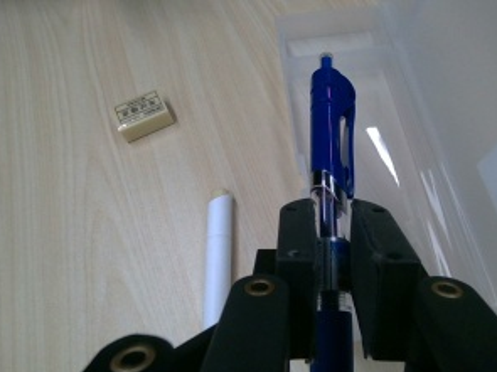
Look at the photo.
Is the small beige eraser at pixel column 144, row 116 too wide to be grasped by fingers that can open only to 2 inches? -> No.
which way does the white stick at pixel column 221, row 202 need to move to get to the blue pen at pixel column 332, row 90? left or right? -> Right.
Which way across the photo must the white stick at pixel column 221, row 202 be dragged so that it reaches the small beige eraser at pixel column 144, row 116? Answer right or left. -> Left.
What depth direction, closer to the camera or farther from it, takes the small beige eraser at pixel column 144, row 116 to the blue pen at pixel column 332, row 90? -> Closer.
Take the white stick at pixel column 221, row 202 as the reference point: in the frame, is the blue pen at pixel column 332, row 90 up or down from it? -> Up.
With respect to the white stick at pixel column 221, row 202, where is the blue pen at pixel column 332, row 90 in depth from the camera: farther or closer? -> Closer.
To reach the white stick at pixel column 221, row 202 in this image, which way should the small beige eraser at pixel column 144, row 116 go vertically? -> Down.
